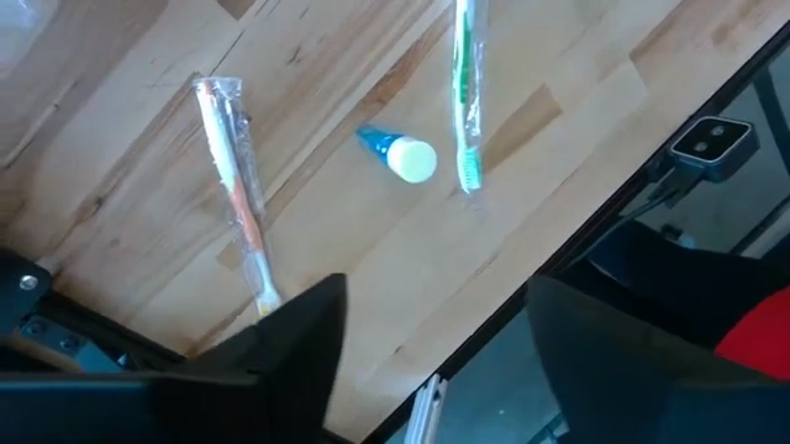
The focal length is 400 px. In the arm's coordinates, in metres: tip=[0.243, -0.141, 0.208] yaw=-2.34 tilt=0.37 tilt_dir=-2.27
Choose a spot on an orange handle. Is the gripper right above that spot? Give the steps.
Orange handle: at (237, 191)
Where the gripper would land: (311, 169)
Error right in the image ~ -0.051 m
Error up in the image ~ -0.012 m
Image right, in the arm's axes = (cos(yaw), sin(yaw)) = (cos(-2.34), sin(-2.34)) = (-0.696, -0.718)
Image up, in the arm's axes = (-sin(yaw), cos(yaw)) = (0.718, -0.696)
Move = error right * image right + error up * image up = -0.051 * (-0.696, -0.718) + (-0.012) * (0.718, -0.696) = (0.027, 0.045) m
Goal = tip + move = (0.243, -0.141) + (0.027, 0.045) = (0.270, -0.096) m
Distance to move = sqrt(0.027**2 + 0.045**2) = 0.052 m
Lined up (within 0.02 m)? 0.052 >= 0.02, so no
